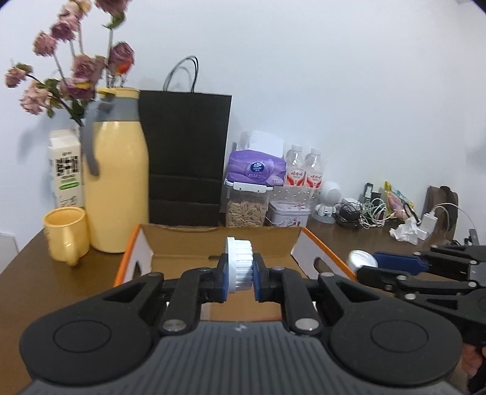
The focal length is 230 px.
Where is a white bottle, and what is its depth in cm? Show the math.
Location: (296, 166)
Edge pixels: (294, 185), (296, 145)
Size in pixels = sqrt((296 - 294)^2 + (185 - 145)^2) = 40 px
True size ≈ 12.0 cm
Depth = focal length * true size / size in pixels = 230 * 12.0 / 40 = 69.0 cm
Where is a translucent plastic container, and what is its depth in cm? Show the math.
Location: (247, 207)
Edge pixels: (227, 203), (267, 209)
Size in pixels = sqrt((267 - 227)^2 + (209 - 203)^2) = 40 px
True size ≈ 10.0 cm
Depth = focal length * true size / size in pixels = 230 * 10.0 / 40 = 57.5 cm
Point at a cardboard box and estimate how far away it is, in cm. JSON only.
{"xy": [167, 250], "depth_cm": 40.7}
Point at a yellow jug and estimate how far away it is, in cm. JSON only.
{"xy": [115, 154], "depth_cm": 34.4}
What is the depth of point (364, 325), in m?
0.053
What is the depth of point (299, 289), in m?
0.082
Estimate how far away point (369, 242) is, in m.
0.589
